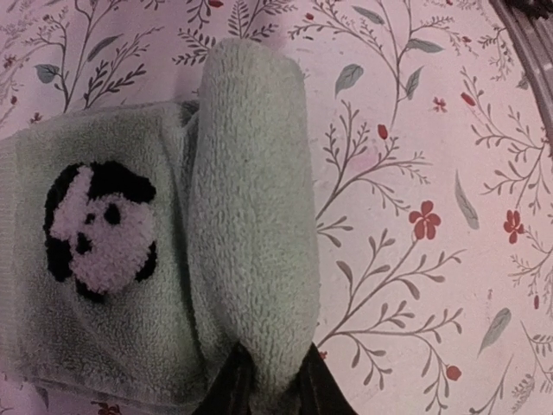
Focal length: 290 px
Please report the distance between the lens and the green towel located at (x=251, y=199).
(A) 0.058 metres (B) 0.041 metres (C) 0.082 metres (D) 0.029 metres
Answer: C
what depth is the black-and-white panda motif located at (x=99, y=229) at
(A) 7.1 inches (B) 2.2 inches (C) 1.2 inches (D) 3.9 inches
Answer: D
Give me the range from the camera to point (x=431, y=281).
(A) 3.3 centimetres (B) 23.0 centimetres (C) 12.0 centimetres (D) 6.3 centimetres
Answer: C
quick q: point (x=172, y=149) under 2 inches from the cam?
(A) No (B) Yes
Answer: A
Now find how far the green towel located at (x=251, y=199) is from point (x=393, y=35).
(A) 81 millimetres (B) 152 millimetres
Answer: B
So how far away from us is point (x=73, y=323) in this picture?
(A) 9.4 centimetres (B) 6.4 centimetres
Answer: A
